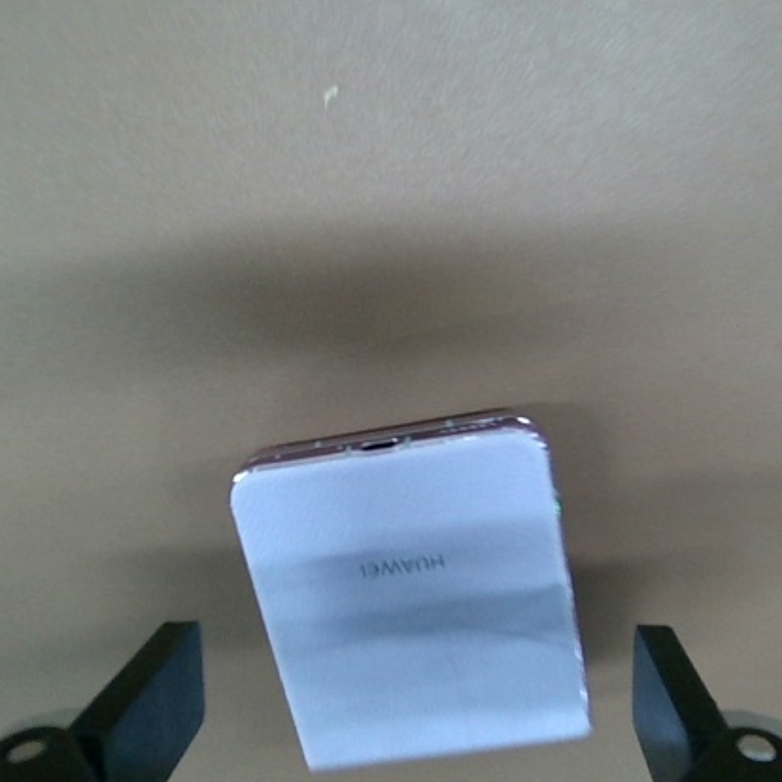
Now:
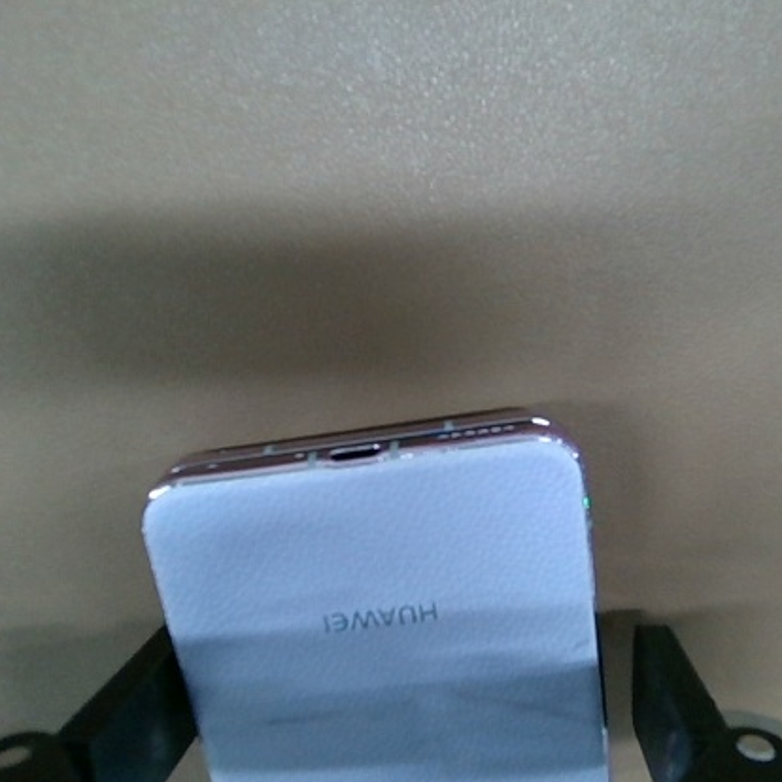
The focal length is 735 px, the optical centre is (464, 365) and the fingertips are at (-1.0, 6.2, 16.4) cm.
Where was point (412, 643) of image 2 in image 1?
[426, 586]
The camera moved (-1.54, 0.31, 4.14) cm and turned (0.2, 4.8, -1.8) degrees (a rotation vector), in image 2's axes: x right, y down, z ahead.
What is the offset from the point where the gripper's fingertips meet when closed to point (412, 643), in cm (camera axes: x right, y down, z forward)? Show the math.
Same point in image 1: (426, 586)
Lens distortion: small
Without the rotation = (426, 586) rotated by (-0.2, -4.8, 1.8) degrees = (357, 588)
Shift in x = 357 - 412 = -55 px
Pixels from centre = 357 - 464 = -107 px
Depth = (focal length * move right - pixels from centre * move ahead) / shift = (735 * (-1.54) - (-107) * 4.14) / (-55) = (-1131.9 - (-442.98)) / (-55) = -688.92 / (-55) = 12.5 cm
Right of the camera = (x - centre x) * depth / focal length = (412 - 464) * 12.5 / 735 = -0.9 cm
Down from the camera = (y - centre y) * depth / focal length = (643 - 365) * 12.5 / 735 = 4.7 cm
From the fingertips = (right, down, depth) - fingertips = (-0.9, 4.7, 12.5) - (-1.0, 6.2, 16.4) = (0.1, -1.5, -3.9) cm
Is that point where the fingertips would close? maybe
